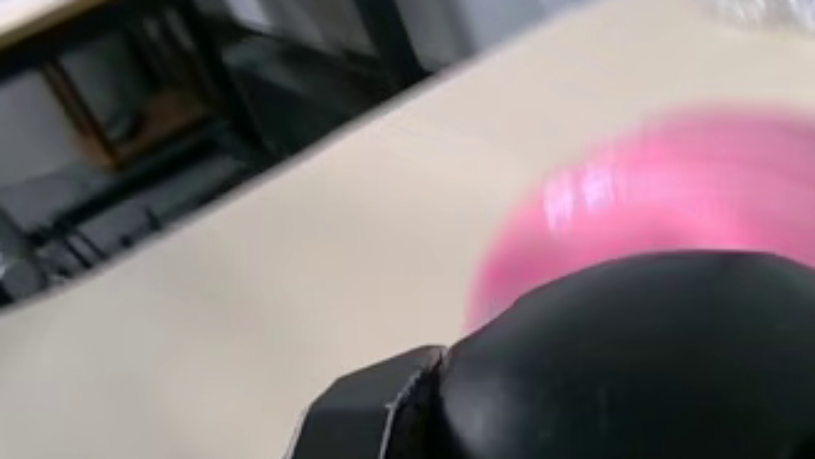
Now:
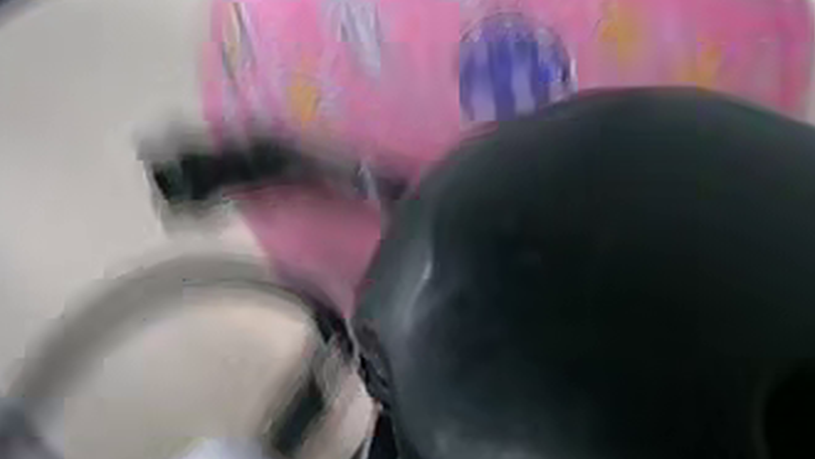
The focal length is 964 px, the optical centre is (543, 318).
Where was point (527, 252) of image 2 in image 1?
moved
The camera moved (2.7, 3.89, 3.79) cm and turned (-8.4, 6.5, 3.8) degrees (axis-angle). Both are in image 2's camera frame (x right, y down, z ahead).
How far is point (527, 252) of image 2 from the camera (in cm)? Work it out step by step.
Same point in image 1: it moved, so can't triangulate
Estimated depth ≈ 6.2 cm
